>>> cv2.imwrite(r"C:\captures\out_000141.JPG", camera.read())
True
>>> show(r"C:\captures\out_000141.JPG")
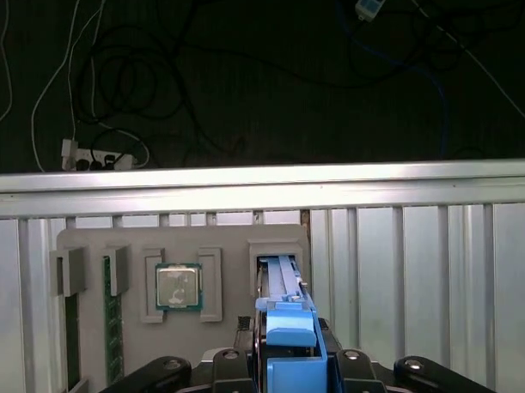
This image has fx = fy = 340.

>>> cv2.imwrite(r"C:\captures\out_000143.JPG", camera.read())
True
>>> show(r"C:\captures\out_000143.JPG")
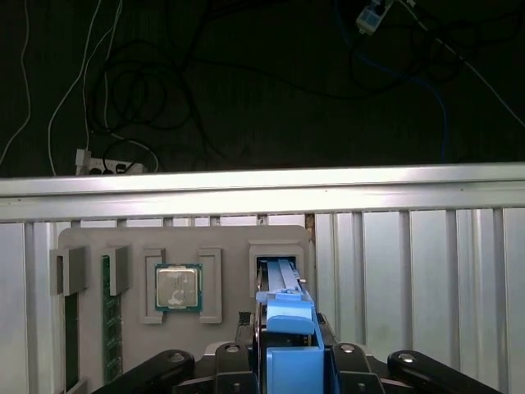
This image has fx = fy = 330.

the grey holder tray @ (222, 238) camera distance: 11 inches
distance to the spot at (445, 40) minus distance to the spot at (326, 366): 40 inches
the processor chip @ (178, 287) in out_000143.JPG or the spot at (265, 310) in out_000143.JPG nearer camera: the spot at (265, 310) in out_000143.JPG
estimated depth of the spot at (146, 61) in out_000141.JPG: 45 inches
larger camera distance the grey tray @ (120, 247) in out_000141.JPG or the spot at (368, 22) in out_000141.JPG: the spot at (368, 22) in out_000141.JPG
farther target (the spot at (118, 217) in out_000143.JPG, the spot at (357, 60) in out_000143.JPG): the spot at (357, 60) in out_000143.JPG
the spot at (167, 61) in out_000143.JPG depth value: 44 inches
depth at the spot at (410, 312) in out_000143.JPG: 11 inches
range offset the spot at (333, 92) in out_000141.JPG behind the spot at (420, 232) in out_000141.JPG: 33 inches
